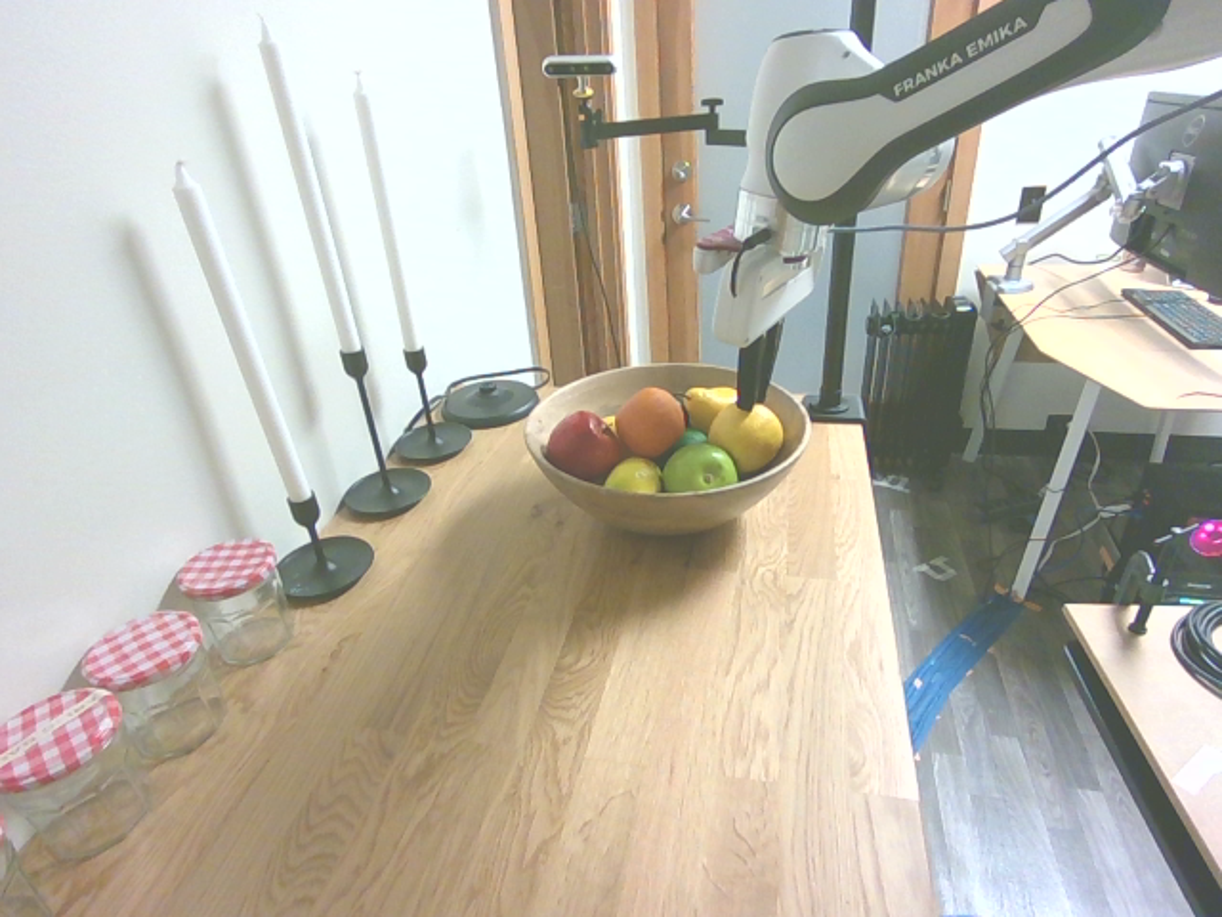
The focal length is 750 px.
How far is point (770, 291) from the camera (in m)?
0.696
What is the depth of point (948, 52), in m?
0.471
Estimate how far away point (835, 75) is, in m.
0.609
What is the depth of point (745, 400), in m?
0.783
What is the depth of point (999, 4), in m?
0.451
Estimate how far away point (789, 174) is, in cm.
54.9
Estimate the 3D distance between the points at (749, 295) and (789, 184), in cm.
11.8
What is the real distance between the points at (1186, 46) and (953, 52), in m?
0.126
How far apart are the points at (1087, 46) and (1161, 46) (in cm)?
4.4
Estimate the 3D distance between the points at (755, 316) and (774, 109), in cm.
17.1
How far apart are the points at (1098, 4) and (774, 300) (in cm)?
32.8
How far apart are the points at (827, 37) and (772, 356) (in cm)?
29.8
